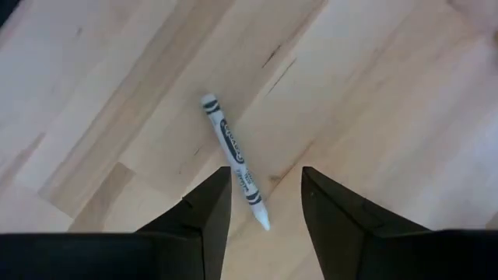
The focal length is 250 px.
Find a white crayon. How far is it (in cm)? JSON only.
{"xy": [235, 159], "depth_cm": 15.5}
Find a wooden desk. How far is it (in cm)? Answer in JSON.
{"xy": [373, 93], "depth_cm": 15.9}
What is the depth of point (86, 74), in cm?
15.0
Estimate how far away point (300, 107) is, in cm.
15.7
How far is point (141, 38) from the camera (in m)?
0.149
